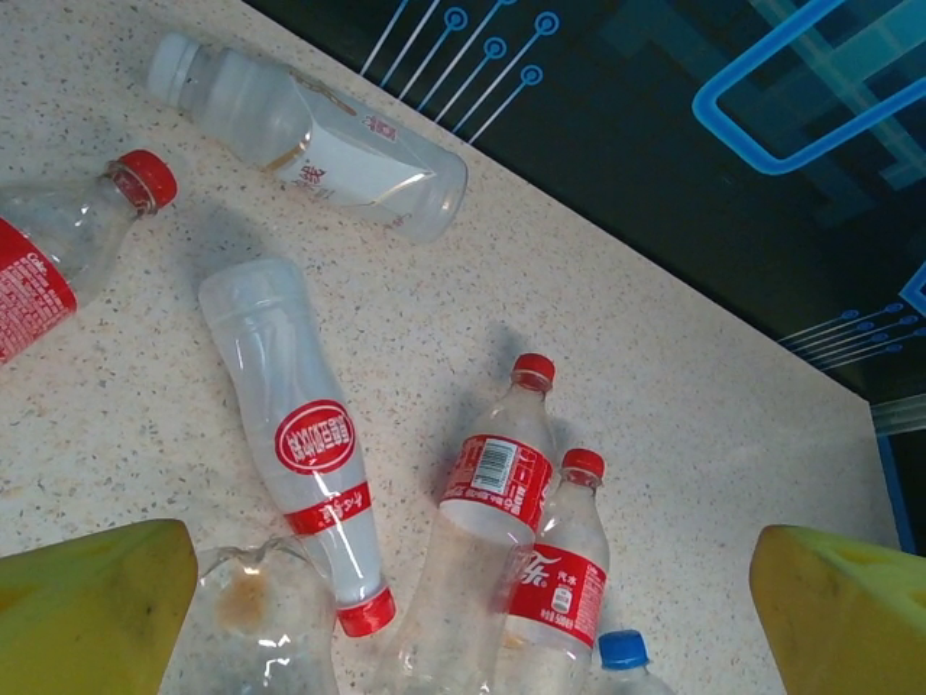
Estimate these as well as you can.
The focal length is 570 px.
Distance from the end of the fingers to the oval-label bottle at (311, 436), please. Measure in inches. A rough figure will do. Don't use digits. Eight inches.
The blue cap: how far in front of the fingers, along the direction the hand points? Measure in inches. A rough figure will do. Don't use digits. Seven inches.
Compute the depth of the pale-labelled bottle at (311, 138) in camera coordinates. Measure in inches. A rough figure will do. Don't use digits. Thirteen inches.
